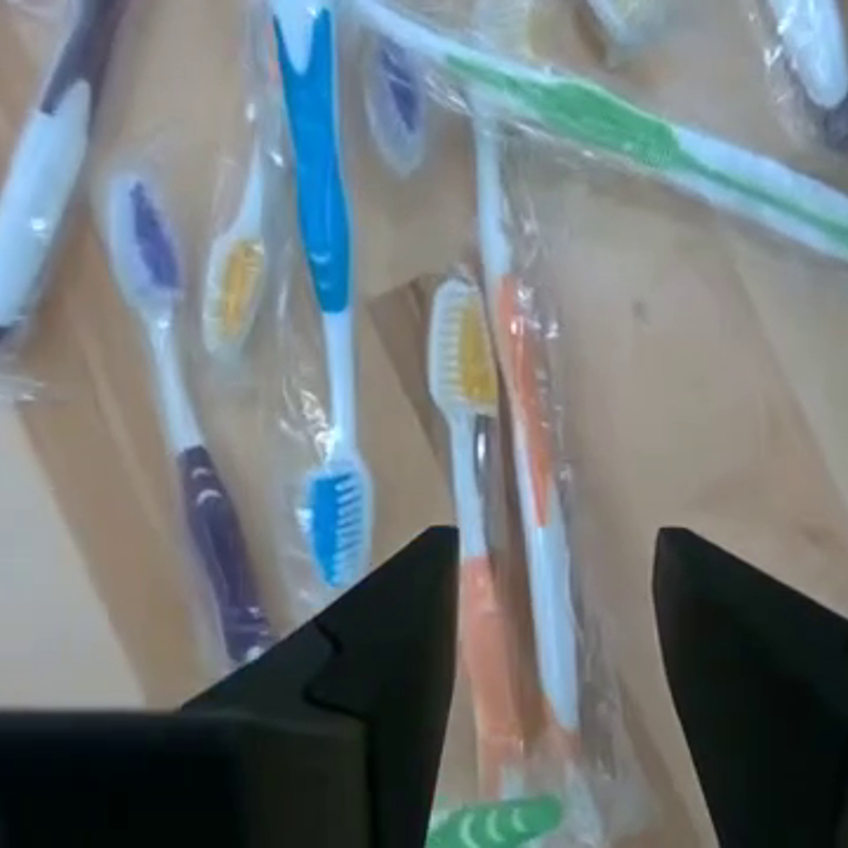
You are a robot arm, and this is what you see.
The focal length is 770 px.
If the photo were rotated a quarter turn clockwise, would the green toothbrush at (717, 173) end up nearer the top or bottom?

Bottom

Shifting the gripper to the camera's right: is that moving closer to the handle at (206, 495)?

No

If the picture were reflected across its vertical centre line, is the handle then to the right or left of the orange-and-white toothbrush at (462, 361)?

Right

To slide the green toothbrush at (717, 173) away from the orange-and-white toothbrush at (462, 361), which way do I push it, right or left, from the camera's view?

Right

